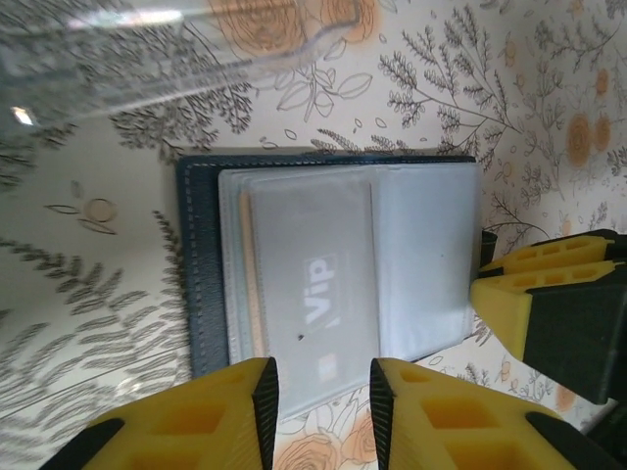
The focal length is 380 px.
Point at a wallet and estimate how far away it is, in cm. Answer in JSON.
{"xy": [329, 263], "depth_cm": 15.3}
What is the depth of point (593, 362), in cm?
15.5
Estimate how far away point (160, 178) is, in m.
0.124
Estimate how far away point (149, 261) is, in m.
0.124
